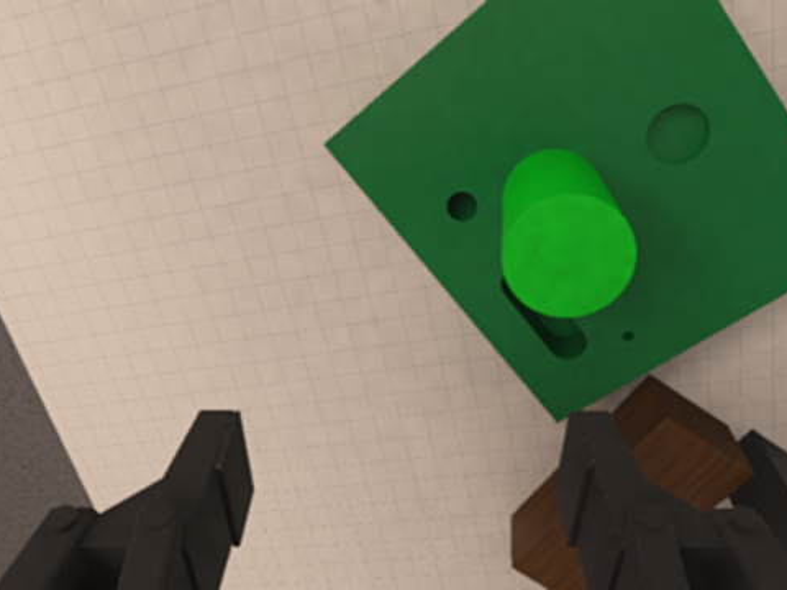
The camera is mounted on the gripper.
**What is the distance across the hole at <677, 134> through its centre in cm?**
2

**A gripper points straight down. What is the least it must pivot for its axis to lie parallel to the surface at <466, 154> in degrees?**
90

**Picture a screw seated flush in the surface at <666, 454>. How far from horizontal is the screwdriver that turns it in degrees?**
90

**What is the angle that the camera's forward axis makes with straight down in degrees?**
25

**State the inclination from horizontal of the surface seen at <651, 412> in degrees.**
90

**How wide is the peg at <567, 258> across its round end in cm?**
3

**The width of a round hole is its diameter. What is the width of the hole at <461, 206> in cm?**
1

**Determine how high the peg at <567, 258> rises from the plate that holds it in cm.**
6

